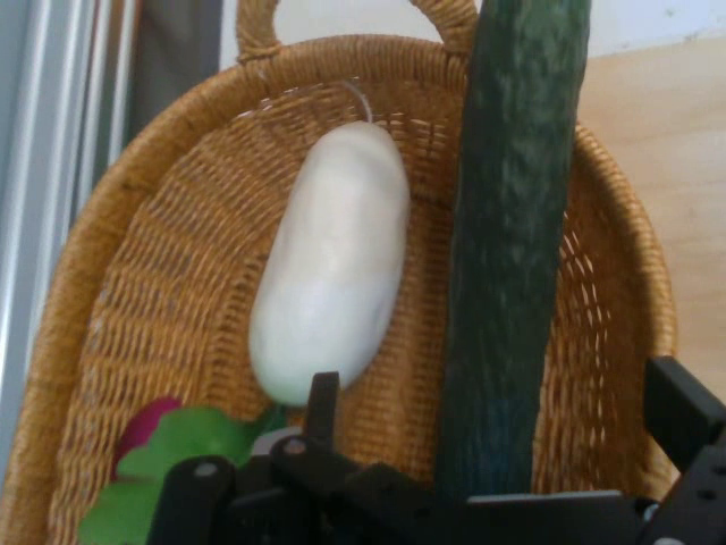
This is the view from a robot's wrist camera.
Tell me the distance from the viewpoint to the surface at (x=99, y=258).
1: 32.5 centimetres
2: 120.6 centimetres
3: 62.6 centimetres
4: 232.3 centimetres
1
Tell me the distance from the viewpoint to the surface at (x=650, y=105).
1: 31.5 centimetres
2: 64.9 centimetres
1
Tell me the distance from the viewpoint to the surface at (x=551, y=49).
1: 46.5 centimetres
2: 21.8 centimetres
2
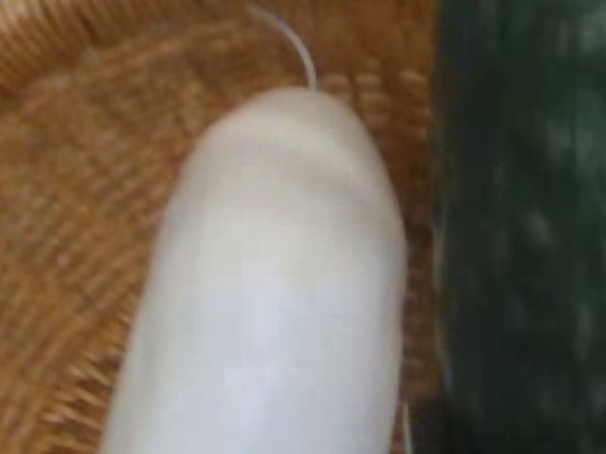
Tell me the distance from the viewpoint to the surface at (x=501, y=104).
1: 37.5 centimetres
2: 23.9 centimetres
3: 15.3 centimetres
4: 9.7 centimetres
3
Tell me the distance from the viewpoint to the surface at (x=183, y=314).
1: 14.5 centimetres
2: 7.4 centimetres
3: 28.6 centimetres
3
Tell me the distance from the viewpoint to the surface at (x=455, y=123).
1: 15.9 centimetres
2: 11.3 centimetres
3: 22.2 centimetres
1
